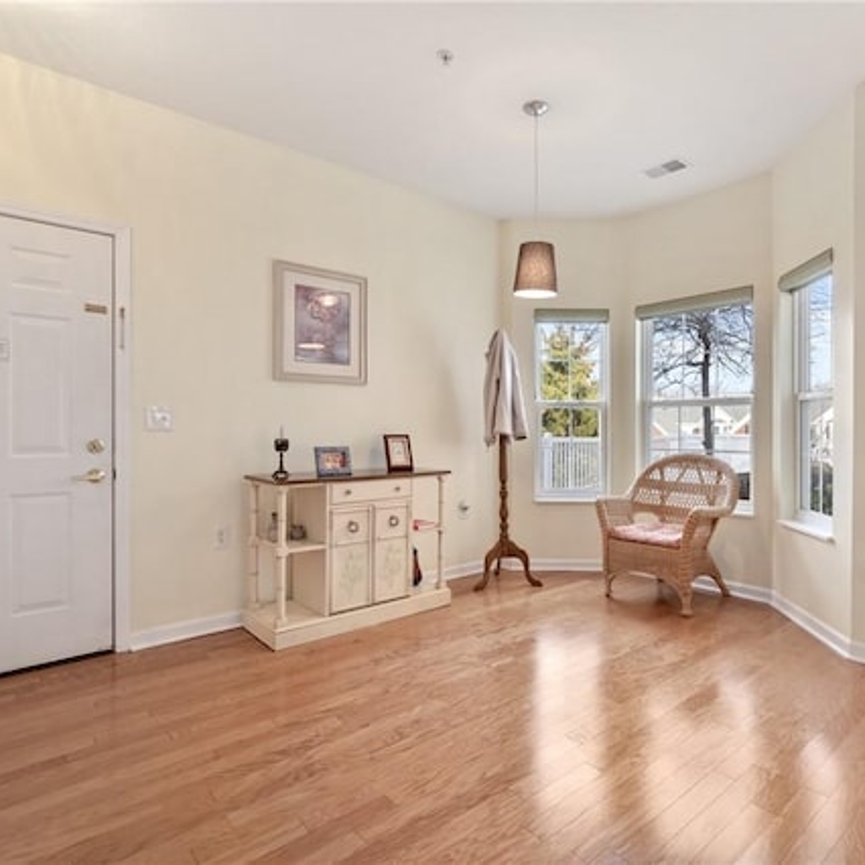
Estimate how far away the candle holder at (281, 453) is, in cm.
328.9
